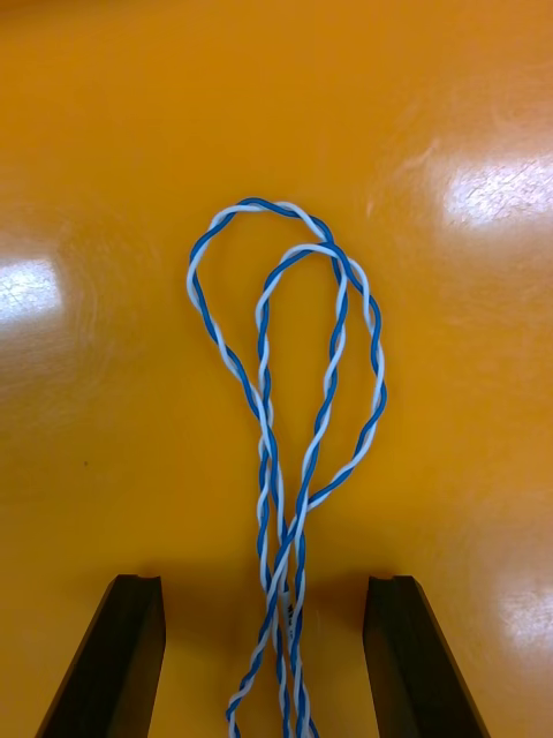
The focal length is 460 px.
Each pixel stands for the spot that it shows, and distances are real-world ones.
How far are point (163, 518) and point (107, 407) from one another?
1.09 inches

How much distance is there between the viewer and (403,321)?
9.2 cm

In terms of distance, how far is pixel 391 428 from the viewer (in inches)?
3.77

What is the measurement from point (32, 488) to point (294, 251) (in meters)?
0.077

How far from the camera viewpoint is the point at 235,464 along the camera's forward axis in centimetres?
9.8

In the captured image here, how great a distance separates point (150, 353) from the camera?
3.72 inches

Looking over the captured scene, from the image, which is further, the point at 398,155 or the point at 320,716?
the point at 320,716

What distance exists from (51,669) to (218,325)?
3.69 inches

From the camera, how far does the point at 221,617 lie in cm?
10.5

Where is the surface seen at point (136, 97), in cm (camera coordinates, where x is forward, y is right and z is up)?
(8.5, -2.5, 5.1)

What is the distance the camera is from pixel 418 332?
92 millimetres

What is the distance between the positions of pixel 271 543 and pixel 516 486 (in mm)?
55

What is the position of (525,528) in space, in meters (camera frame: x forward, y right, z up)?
(0.099, 0.057, -0.035)

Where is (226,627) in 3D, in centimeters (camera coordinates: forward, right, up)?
(10.6, -0.9, -6.1)

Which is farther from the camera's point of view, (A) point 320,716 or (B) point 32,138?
(A) point 320,716

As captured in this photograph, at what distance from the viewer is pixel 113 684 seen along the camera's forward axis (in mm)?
74

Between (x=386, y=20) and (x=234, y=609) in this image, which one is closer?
(x=386, y=20)

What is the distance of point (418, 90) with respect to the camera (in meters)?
0.084

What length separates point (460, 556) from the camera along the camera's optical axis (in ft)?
0.330

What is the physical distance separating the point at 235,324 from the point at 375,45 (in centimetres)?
5.8

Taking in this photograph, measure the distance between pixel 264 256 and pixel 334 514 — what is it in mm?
57
